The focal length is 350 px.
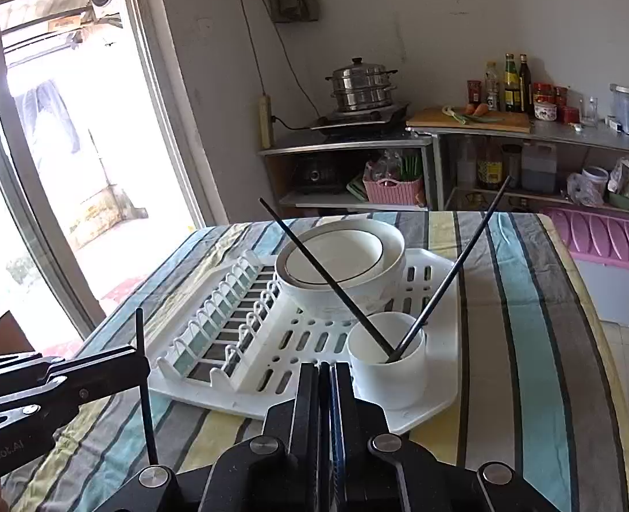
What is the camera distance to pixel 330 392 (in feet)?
0.35

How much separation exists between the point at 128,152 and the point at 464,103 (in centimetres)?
275.2

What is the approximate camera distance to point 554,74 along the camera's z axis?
3.564 ft

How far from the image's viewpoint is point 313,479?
0.07m

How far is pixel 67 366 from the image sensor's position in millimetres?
140

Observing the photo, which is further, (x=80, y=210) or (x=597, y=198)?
(x=80, y=210)

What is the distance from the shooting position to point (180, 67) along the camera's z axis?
42.78 inches

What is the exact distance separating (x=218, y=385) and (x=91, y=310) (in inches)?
36.40

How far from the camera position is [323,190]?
155.4 centimetres

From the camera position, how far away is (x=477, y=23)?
1.16 meters

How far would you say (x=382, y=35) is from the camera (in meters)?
1.40

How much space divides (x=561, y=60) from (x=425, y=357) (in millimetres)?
1508

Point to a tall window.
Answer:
[36, 130]

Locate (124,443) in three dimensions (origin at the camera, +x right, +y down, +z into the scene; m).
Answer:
(-0.215, 0.204, 0.313)

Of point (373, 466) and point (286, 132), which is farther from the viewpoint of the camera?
point (286, 132)

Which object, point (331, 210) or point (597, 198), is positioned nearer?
point (597, 198)

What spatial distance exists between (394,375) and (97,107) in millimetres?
3318

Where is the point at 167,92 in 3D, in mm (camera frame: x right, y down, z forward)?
(-547, -619, 1145)
